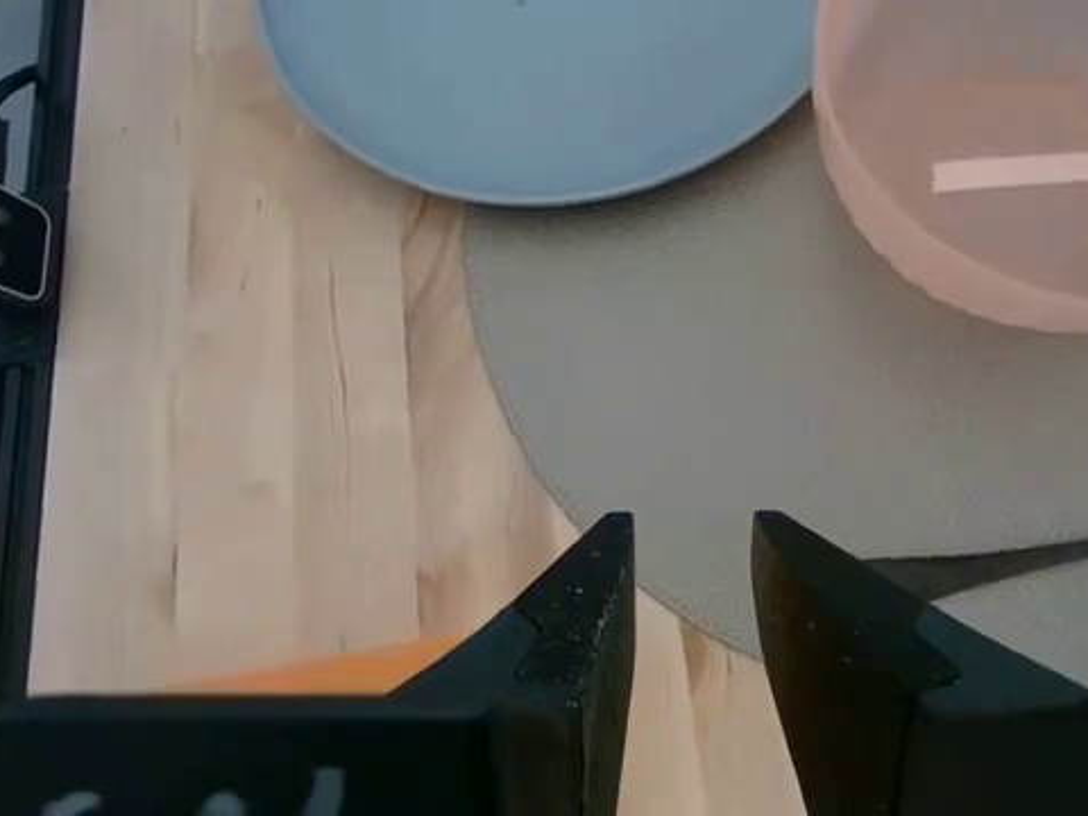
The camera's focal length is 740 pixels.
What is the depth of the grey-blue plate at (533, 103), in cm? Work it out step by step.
Actual span ≈ 19.9 cm
Edge pixels: (298, 103), (792, 103)
Apparent span = 792 − 298 = 494 px
Depth = focal length × actual span / apparent span = 740 × 19.9 / 494 = 29.8 cm
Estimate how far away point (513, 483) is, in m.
0.269
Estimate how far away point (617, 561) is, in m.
0.086
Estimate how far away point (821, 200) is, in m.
0.287
